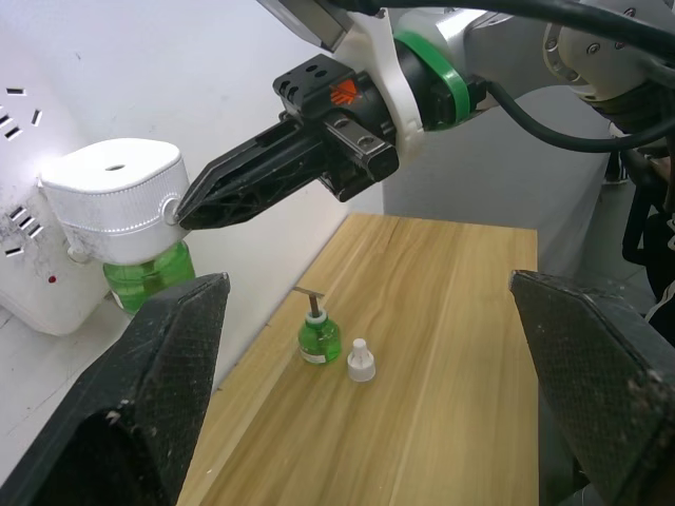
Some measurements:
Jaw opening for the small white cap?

Roughly 2.6 cm.

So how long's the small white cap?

It measures roughly 4.3 cm.

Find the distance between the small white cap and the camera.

39.6 cm, roughly.

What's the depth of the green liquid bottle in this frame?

I'd estimate 19.3 cm.

